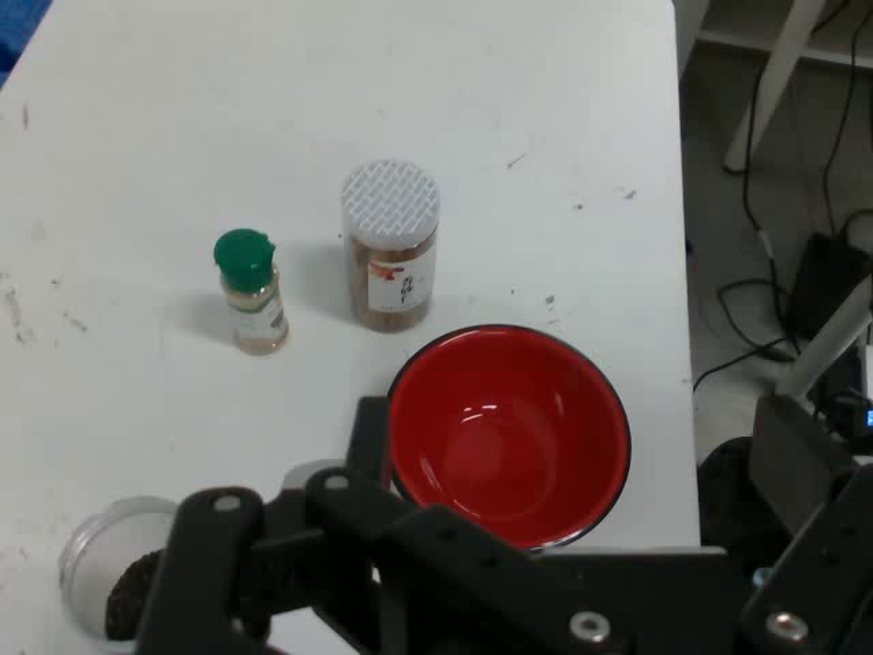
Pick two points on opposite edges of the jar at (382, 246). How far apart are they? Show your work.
Physical size: about 5.8 cm
Edges: (345, 246), (434, 246)
Size in pixels = 434 - 345 = 89 px
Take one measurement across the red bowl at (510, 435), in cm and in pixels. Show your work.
Physical size: about 15.2 cm
Edges: (394, 380), (624, 481)
Size in pixels = sqrt((624 - 394)^2 + (481 - 380)^2) = 251 px
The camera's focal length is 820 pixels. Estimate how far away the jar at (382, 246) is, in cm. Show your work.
Distance from the camera = focal length * physical size / size in pixels = 820 * 5.8 / 89 = 53.4 cm
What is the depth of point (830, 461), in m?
0.153
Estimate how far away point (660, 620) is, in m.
0.105
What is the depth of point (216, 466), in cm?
54.4
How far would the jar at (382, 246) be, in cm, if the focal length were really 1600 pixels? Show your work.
Distance from the camera = focal length * physical size / size in pixels = 1600 * 5.8 / 89 = 104.3 cm
